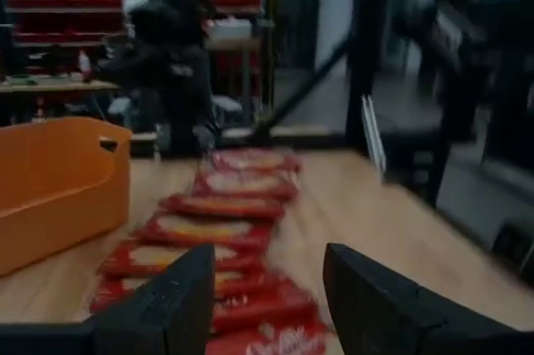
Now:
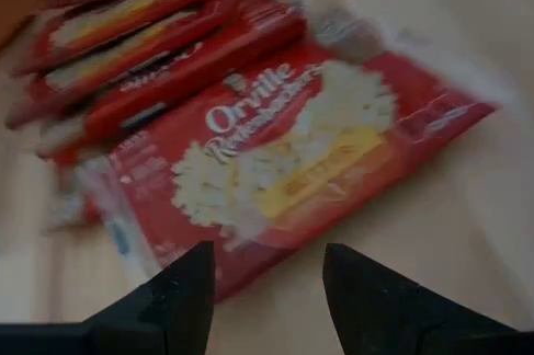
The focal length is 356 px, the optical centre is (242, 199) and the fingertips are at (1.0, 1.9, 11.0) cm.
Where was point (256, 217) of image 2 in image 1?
out of view
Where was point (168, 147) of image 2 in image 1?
out of view
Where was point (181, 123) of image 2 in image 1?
[228, 348]
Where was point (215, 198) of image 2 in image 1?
out of view
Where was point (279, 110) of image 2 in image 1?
out of view
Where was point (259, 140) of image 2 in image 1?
out of view
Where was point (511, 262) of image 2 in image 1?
out of view
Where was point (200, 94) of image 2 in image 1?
[242, 331]
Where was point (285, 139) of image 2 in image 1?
out of view
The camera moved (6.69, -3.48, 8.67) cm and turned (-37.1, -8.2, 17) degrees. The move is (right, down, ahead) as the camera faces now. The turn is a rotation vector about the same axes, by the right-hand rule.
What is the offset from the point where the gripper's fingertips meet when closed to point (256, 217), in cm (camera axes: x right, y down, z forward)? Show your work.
In image 1: out of view, so can't triangulate
Depth ≈ 16.1 cm
Right of the camera = (x - centre x) * depth / focal length = (256 - 242) * 16.1 / 356 = 0.6 cm
Down from the camera = (y - centre y) * depth / focal length = (217 - 199) * 16.1 / 356 = 0.8 cm
From the fingertips = (right, down, depth) - fingertips = (0.6, 0.8, 16.1) - (1.0, 1.9, 11.0) = (-0.4, -1.1, 5.1) cm
If I closed now, would that point be between the fingertips? no
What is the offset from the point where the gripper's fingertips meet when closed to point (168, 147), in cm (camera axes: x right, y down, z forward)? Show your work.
In image 1: out of view, so can't triangulate
Depth ≈ 18.6 cm
Right of the camera = (x - centre x) * depth / focal length = (168 - 242) * 18.6 / 356 = -3.9 cm
Down from the camera = (y - centre y) * depth / focal length = (147 - 199) * 18.6 / 356 = -2.7 cm
From the fingertips = (right, down, depth) - fingertips = (-3.9, -2.7, 18.6) - (1.0, 1.9, 11.0) = (-4.9, -4.6, 7.6) cm
If I closed now, would that point be between the fingertips? no
